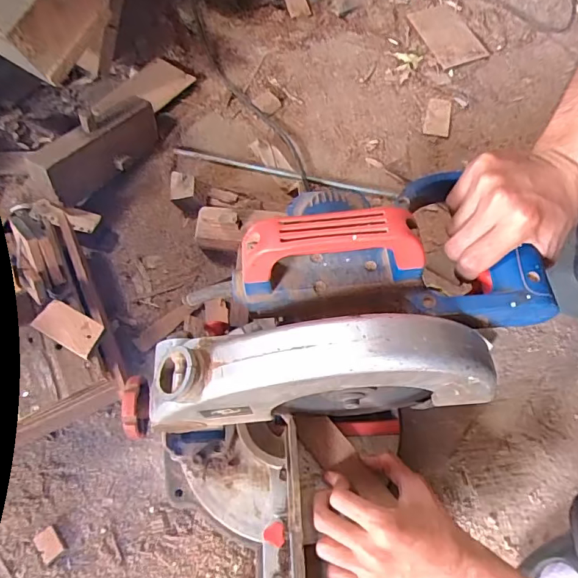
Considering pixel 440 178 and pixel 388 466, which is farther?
pixel 388 466

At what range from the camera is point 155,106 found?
722 millimetres

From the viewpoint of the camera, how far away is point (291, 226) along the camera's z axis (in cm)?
30.2

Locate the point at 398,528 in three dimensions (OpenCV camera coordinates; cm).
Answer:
(8.8, 19.3, 36.9)

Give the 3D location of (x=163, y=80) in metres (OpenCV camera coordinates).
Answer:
(-0.202, -0.336, 0.741)

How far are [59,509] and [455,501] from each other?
40.3cm

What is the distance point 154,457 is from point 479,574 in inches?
12.66

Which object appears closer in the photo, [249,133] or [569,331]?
[569,331]

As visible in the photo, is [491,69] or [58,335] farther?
[491,69]

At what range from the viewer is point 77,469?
480 millimetres

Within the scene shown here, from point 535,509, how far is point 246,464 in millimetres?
301

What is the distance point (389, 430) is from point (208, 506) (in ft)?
0.621

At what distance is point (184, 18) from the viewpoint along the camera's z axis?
31.67 inches

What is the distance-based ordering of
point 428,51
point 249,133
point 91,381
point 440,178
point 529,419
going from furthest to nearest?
1. point 428,51
2. point 249,133
3. point 529,419
4. point 91,381
5. point 440,178

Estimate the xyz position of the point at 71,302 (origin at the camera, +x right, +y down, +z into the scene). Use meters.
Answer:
(-0.220, 0.014, 0.465)

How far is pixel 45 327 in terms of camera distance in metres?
0.441

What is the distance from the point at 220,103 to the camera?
726 mm

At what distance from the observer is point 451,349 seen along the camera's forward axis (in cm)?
29.9

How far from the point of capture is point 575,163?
35.1 cm

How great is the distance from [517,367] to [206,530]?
38.8cm

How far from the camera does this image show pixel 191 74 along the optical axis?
746 mm

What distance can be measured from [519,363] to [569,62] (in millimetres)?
548

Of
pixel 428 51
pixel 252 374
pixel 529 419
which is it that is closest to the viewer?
pixel 252 374
